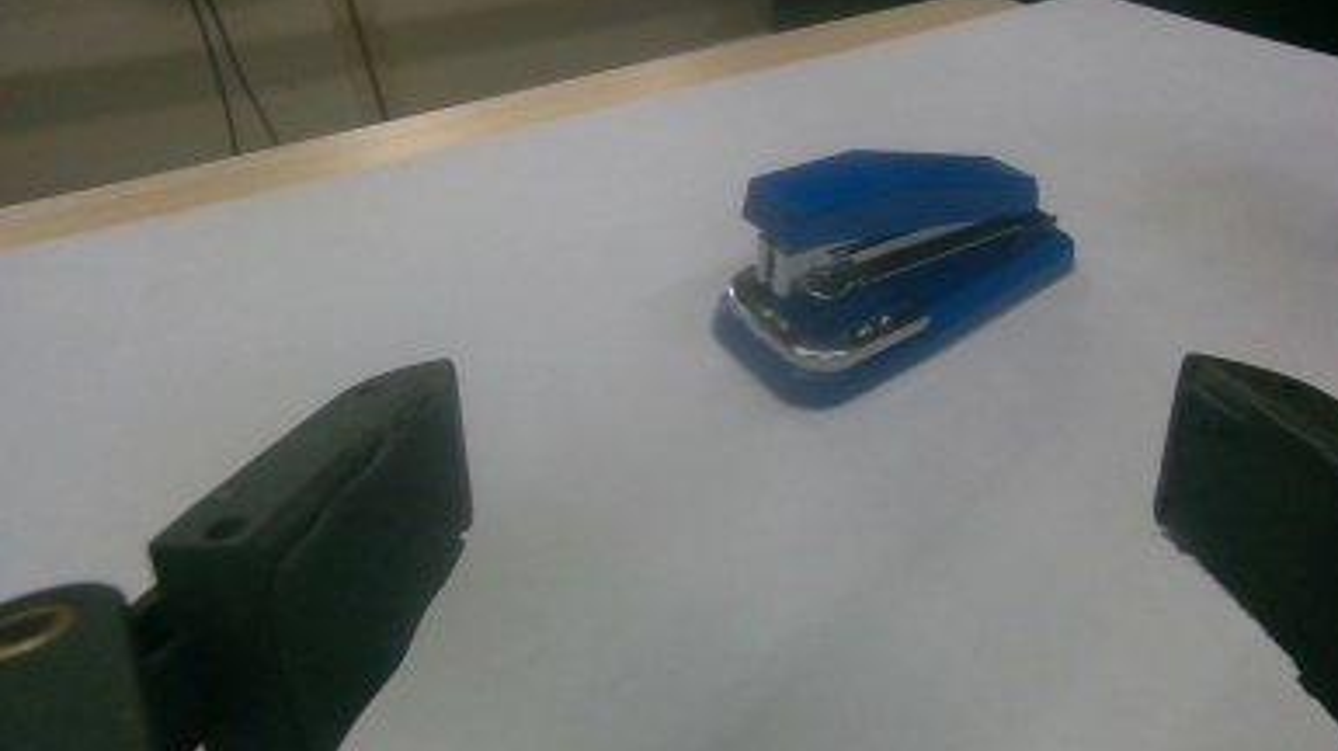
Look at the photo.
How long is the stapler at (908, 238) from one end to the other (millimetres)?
112mm, roughly.
